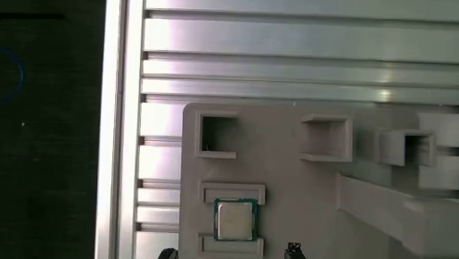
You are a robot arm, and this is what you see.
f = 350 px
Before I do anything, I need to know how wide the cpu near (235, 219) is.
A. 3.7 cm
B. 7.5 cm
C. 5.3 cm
A. 3.7 cm

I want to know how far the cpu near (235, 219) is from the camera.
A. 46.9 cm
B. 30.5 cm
B. 30.5 cm

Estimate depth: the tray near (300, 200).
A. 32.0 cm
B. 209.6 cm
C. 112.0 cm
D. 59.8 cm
A. 32.0 cm

